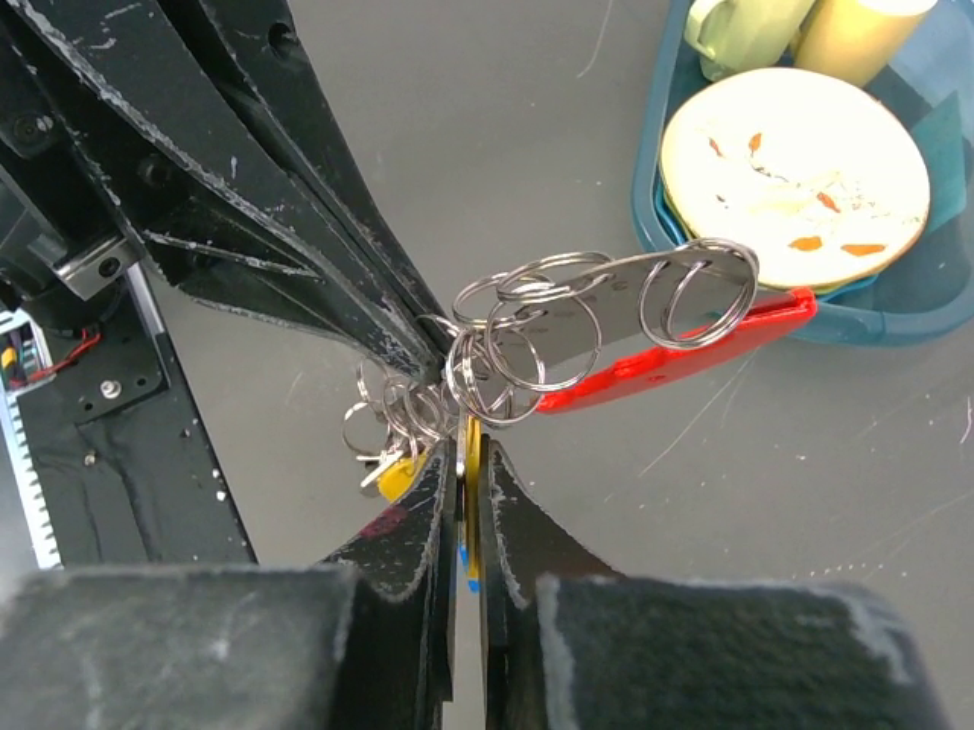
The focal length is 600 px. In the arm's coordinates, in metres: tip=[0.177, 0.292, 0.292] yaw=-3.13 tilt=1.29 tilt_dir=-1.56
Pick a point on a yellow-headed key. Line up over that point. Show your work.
Yellow-headed key: at (472, 457)
Spot straight below the gripper: (471, 565)
Error right in the picture ≈ 0.001 m
Error up in the picture ≈ -0.007 m (measured parallel to the ground, though from here the point appears above the landing spot)
Picture right, in the arm's axes = (cos(yaw), sin(yaw)) = (cos(-3.13), sin(-3.13)) = (-1.000, -0.012)
Picture up, in the arm's axes = (-sin(yaw), cos(yaw)) = (0.012, -1.000)
Move = error right · picture right + error up · picture up = 0.001 · (-1.000, -0.012) + (-0.007) · (0.012, -1.000) = (-0.001, 0.007) m
New position = tip + move = (0.177, 0.292) + (-0.001, 0.007) = (0.176, 0.299) m
Distance to move = √((-0.001)² + 0.007²) = 0.007 m
Lined up before the move (within 0.02 m)? 0.007 < 0.02, so yes
